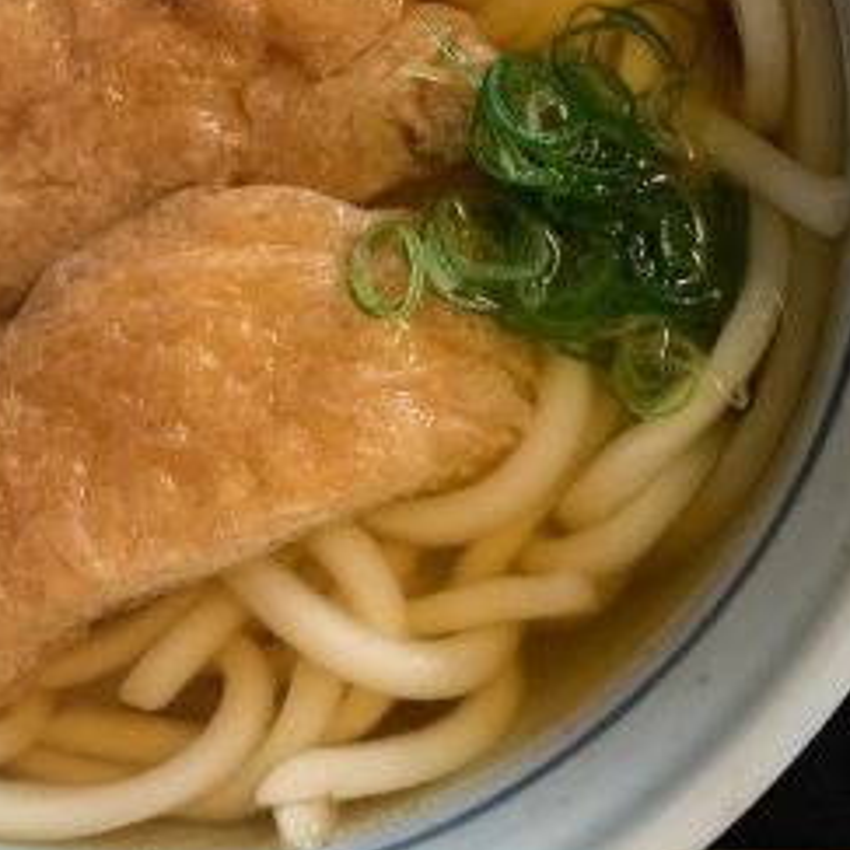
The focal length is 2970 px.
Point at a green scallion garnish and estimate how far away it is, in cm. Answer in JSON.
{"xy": [585, 211], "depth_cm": 34.9}
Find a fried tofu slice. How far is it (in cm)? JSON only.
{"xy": [183, 425], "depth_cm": 34.9}
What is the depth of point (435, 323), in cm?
35.6
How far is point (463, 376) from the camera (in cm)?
35.7
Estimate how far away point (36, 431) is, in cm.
34.7
